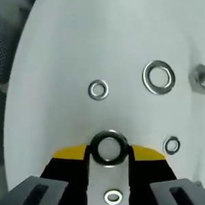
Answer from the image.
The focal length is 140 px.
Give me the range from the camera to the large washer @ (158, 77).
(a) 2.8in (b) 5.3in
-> b
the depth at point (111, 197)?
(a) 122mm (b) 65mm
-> a
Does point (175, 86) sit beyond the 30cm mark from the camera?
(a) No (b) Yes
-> a
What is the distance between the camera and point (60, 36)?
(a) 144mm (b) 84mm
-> a
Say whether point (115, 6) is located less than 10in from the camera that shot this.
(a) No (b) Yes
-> b
